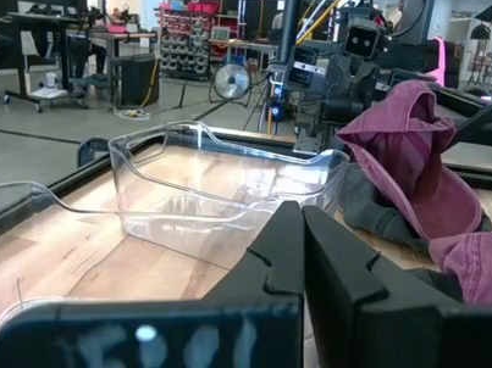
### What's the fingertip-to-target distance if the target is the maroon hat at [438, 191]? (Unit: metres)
About 0.429 m.

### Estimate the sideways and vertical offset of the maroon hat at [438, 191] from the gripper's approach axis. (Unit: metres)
0.198 m to the right, 0.157 m down.

